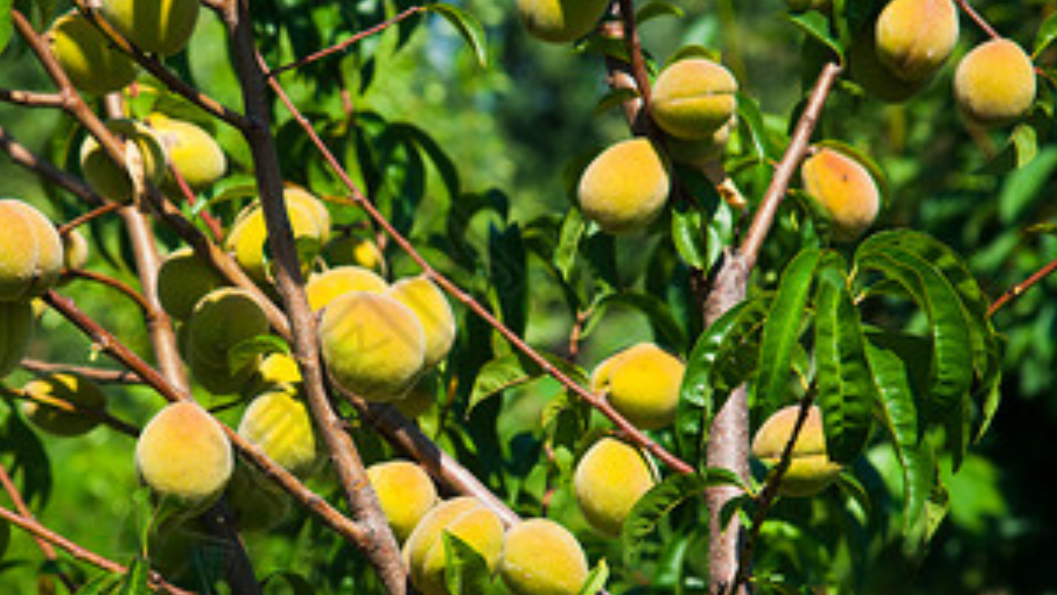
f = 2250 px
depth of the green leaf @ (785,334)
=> roughly 991 mm
